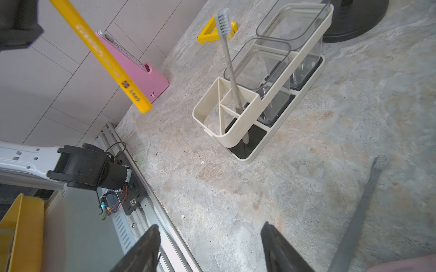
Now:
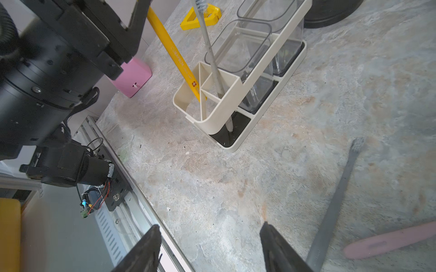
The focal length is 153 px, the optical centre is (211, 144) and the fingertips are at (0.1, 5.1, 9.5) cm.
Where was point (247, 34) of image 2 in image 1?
[265, 51]
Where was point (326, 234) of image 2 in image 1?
[346, 254]
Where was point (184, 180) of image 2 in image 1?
[198, 189]
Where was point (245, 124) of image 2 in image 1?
[261, 137]
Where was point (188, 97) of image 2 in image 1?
[206, 110]
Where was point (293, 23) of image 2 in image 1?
[312, 41]
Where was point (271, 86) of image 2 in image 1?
[287, 100]
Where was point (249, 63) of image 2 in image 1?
[268, 80]
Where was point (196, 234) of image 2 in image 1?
[210, 244]
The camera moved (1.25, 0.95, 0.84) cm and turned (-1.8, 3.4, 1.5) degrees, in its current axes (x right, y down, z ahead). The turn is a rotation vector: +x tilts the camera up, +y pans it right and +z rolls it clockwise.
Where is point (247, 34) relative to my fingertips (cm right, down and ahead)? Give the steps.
Same point in image 1: (265, 51)
Lens distortion: small, but non-square pixels can throw off triangulation
Depth: about 22.8 cm
Right of the camera: about 5.4 cm
Down from the camera: about -15.3 cm
From the fingertips = (right, down, depth) - fingertips = (5.4, -15.3, 22.8) - (0.1, 5.1, 9.5) = (5.3, -20.4, 13.3) cm
Would the fingertips close on that exact spot? no
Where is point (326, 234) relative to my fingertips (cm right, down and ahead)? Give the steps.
Same point in image 1: (346, 254)
Lens distortion: small
Corrected for the turn = (346, 254) rotated by (1.8, -3.4, -1.5) degrees = (331, 239)
Parallax in x = 331 - 326 = 5 px, too small to triangulate
Depth: about 19.4 cm
Right of the camera: about 14.7 cm
Down from the camera: about 10.7 cm
From the fingertips = (right, down, depth) - fingertips = (14.7, 10.7, 19.4) - (0.1, 5.1, 9.5) = (14.6, 5.6, 9.9) cm
Would the fingertips close on that exact spot? no
